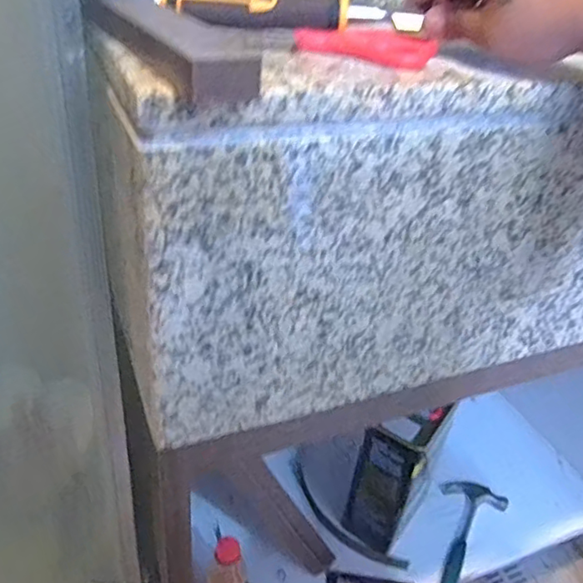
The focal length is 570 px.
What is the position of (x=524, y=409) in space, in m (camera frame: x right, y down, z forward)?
(0.472, 0.240, 1.159)

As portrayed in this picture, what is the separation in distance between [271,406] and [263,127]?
0.218 meters

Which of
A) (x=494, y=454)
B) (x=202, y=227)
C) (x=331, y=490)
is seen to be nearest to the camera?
(x=202, y=227)

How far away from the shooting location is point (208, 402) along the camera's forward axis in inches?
16.04

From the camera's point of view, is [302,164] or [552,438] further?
[552,438]

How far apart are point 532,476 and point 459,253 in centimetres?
80.3

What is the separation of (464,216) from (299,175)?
13.9 cm

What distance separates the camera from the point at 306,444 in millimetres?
1008

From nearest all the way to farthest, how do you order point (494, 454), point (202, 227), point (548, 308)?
point (202, 227), point (548, 308), point (494, 454)

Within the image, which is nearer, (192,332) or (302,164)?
(302,164)

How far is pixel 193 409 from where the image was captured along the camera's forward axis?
1.333 ft

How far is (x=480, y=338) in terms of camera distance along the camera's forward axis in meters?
0.499

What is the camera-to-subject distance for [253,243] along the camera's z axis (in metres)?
0.347

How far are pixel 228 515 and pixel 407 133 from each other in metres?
0.754

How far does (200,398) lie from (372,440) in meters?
0.458

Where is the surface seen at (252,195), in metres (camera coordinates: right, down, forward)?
(-0.023, -0.055, 0.329)

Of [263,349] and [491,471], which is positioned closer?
[263,349]

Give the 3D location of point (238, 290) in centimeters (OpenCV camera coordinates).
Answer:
(-3.4, -0.1, 36.3)

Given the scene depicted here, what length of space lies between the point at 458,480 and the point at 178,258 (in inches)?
33.36

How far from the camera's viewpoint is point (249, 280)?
36.2cm

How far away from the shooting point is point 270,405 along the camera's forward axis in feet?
1.430

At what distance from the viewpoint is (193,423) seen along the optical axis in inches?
16.30

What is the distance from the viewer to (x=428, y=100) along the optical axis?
0.340m
